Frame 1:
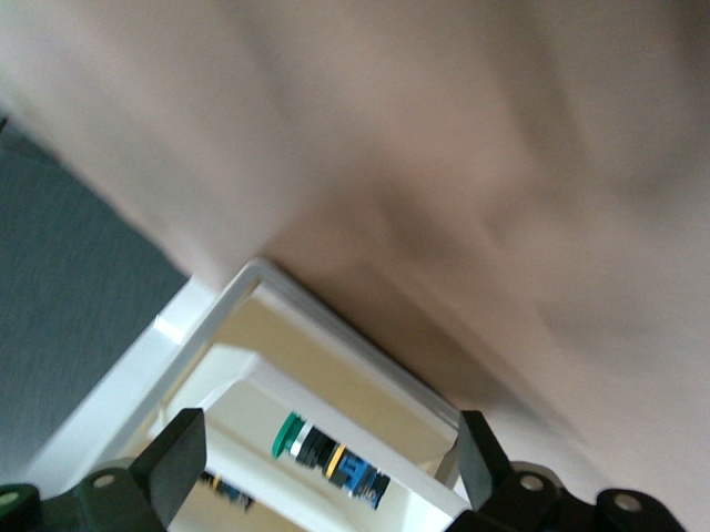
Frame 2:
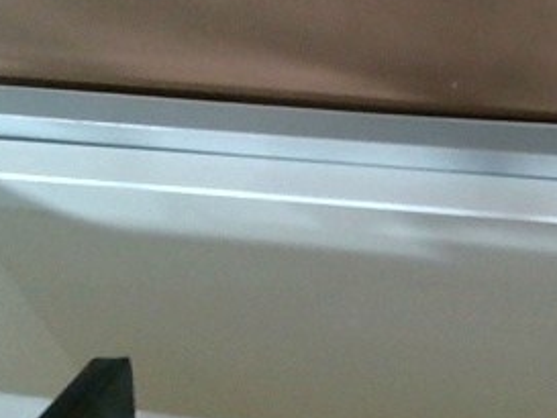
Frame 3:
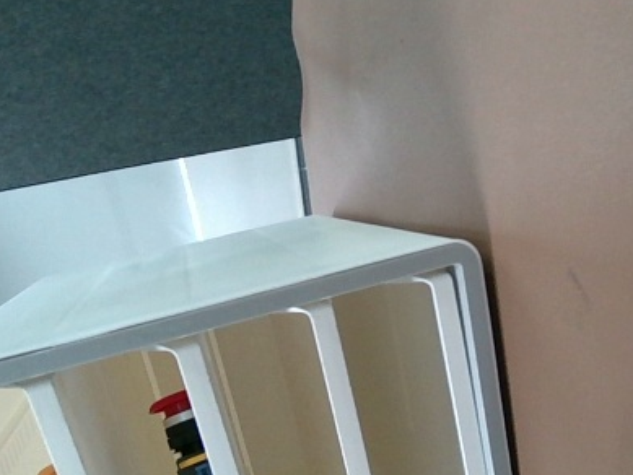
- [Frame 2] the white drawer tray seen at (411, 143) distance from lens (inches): 8
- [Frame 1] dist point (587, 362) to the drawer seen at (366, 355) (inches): 9
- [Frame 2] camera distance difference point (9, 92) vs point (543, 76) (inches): 2
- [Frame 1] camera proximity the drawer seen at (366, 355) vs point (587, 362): point (587, 362)
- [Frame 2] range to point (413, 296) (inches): 9
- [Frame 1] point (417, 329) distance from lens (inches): 12
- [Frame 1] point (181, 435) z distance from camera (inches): 5
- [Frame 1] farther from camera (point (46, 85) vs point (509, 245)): point (46, 85)
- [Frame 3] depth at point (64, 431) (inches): 12
